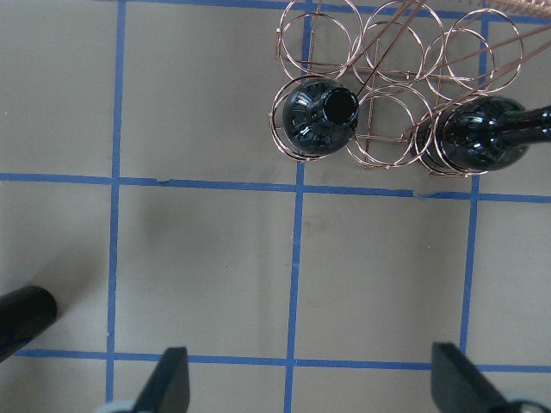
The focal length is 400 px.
**Question:** For this image, determine the depth of pixel 236,33. Measure in m. Round it.
**Answer:** 0.52 meters.

**Question:** Need depth of pixel 29,261 from the camera. Measure in m. Round it.
**Answer:** 0.53 meters.

**Question:** Please report the distance between the lens and pixel 23,53. Measure in m. Round it.
**Answer:** 0.51 meters.

